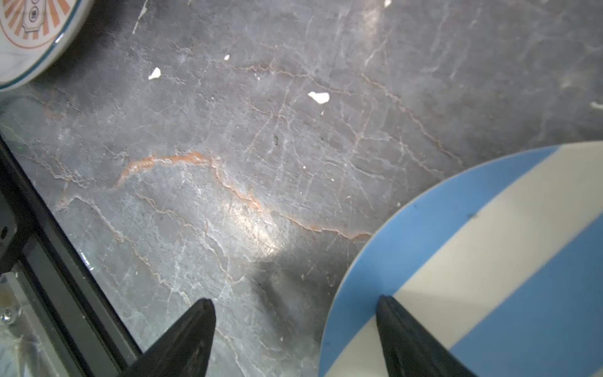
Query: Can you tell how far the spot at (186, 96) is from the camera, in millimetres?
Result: approximately 136 mm
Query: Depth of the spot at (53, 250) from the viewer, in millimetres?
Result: approximately 164 mm
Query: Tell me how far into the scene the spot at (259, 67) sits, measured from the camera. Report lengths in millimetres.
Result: approximately 123 mm
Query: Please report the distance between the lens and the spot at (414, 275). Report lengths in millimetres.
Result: approximately 98 mm
